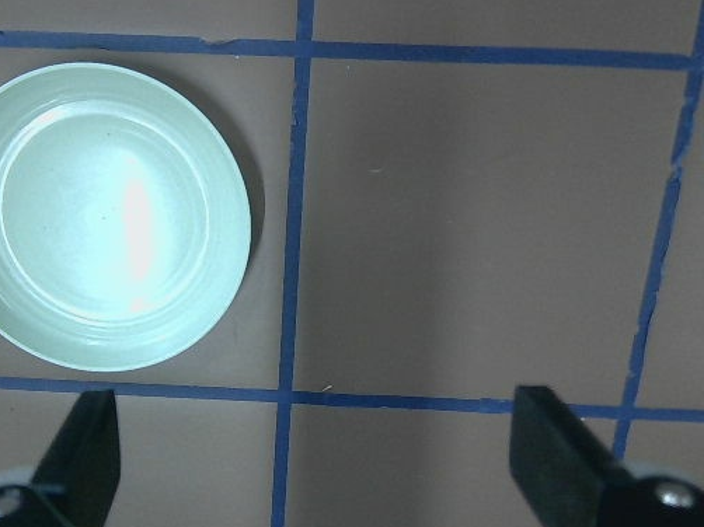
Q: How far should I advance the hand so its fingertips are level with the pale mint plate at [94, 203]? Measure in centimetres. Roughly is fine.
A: About 27 centimetres.
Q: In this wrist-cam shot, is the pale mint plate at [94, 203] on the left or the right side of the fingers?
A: Left.
